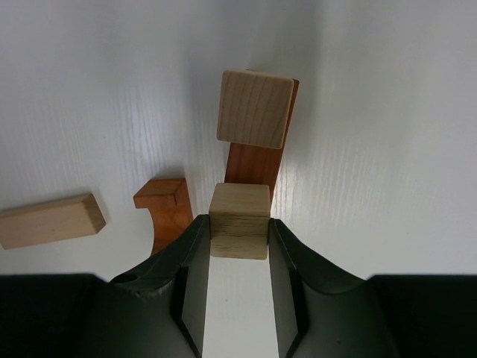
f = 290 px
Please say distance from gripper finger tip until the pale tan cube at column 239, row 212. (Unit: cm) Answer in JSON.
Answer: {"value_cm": 1.3}
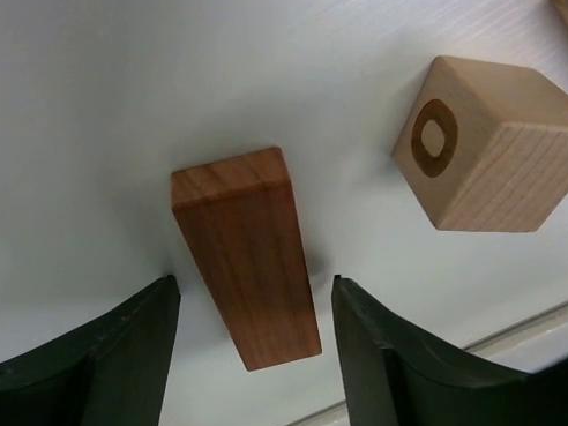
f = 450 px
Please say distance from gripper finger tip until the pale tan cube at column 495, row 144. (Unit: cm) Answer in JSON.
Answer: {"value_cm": 8.6}
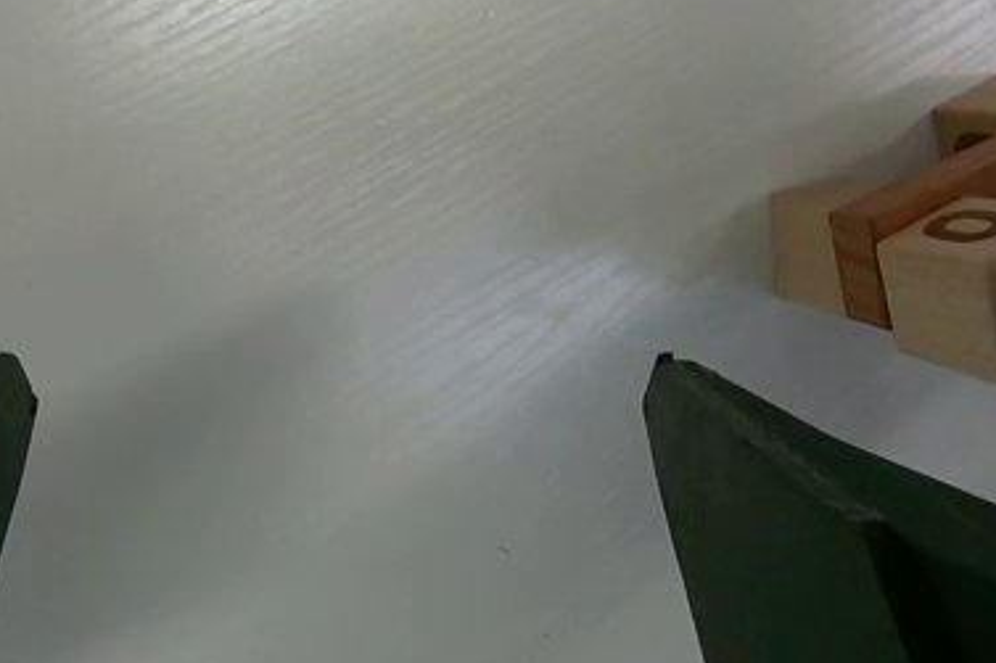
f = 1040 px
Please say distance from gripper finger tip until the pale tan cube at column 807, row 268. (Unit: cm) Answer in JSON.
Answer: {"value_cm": 17.1}
